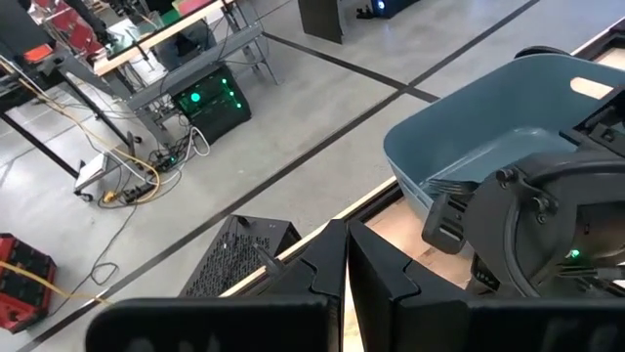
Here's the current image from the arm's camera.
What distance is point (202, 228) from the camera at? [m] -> 1.9 m or so.
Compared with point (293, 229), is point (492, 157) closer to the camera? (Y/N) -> Y
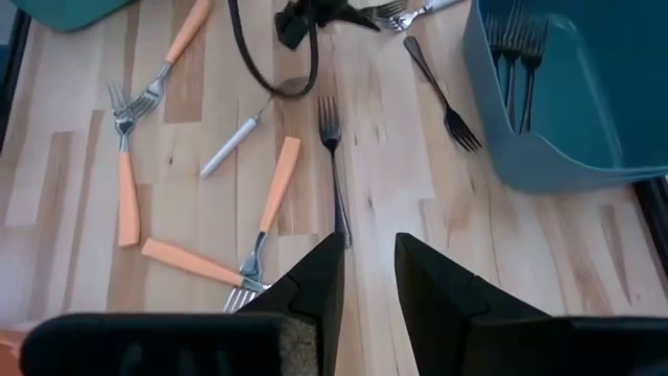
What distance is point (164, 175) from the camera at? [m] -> 0.4 m or so.
